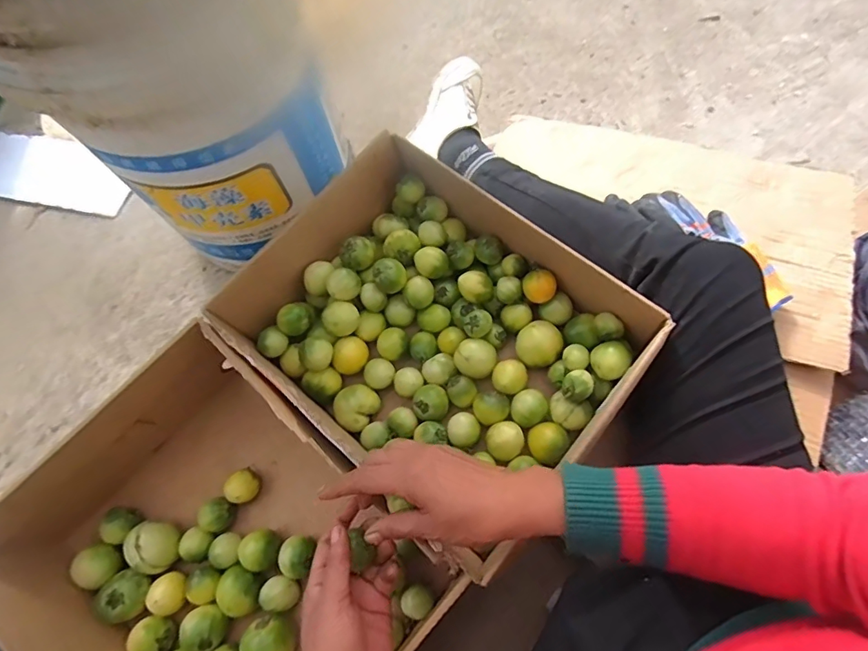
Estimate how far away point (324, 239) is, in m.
0.43
